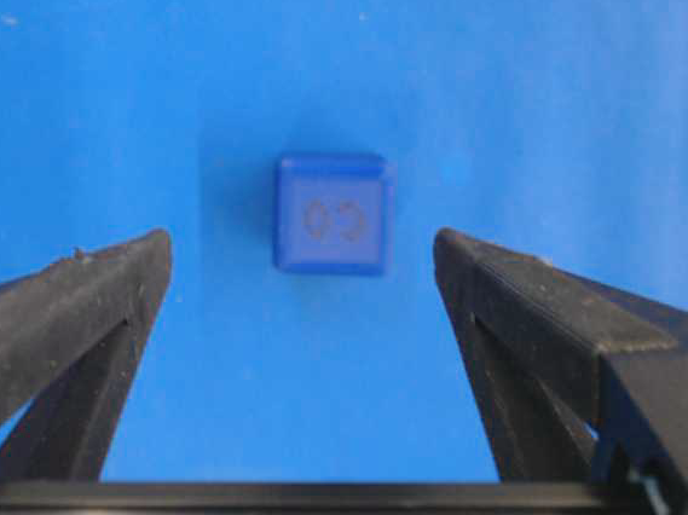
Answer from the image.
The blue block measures 0.040 m across.
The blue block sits 0.267 m from the camera.
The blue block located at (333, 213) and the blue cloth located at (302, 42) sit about 0.076 m from each other.
